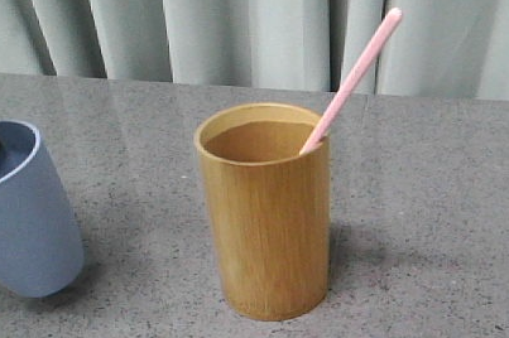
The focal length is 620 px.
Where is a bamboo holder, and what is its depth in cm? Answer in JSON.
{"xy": [264, 189], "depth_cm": 35.8}
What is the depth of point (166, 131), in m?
0.648
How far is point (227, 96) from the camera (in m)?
0.714
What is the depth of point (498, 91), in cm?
72.7
